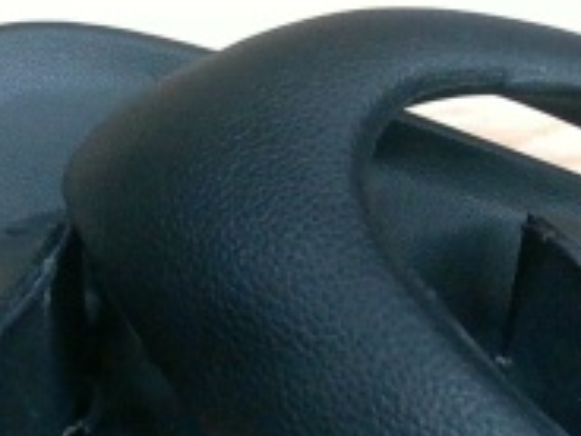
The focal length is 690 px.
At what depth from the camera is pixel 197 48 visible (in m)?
0.13

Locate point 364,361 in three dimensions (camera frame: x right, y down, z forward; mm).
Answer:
(6, 13, 61)

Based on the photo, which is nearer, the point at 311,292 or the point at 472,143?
the point at 311,292

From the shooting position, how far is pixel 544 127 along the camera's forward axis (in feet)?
0.47

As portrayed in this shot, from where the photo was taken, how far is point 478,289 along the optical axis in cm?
11.5

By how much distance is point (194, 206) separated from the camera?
2.73 inches

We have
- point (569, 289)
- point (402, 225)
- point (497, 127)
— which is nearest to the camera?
point (569, 289)

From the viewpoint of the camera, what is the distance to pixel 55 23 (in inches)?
5.12

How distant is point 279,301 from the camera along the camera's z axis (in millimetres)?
64

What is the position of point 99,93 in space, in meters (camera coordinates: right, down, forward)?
(-0.035, -0.023, 0.125)

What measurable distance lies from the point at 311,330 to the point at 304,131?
23mm

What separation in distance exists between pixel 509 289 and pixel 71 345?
0.07 m

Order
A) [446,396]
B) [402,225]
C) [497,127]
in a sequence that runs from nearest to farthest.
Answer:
[446,396] → [402,225] → [497,127]

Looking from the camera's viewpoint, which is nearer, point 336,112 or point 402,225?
point 336,112

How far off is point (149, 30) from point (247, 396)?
10.5 centimetres

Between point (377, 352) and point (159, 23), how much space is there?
0.11 m

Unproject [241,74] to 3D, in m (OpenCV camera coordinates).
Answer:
(-0.006, -0.016, 0.079)

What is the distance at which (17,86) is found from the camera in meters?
0.12

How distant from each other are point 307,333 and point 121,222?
2.5cm

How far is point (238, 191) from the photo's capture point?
69mm

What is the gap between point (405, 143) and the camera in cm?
12.3

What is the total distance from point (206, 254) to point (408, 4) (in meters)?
0.11

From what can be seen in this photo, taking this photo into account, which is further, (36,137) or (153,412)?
(36,137)
